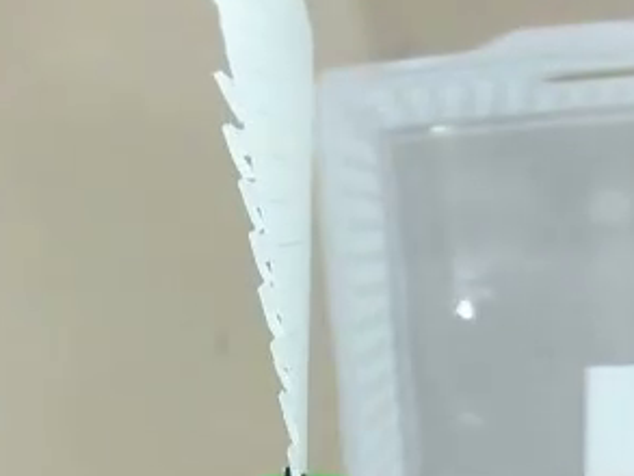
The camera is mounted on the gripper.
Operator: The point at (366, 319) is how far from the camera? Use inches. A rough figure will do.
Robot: Roughly 11 inches from the viewpoint.
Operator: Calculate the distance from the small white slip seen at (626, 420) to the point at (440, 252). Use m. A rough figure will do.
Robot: 0.11 meters or so.
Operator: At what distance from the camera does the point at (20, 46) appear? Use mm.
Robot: It's 379 millimeters away.
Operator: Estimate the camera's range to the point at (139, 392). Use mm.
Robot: That's 361 millimeters.
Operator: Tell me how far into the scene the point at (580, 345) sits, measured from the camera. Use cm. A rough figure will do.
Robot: Approximately 31 centimeters.
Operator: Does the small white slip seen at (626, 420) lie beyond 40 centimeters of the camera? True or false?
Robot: False
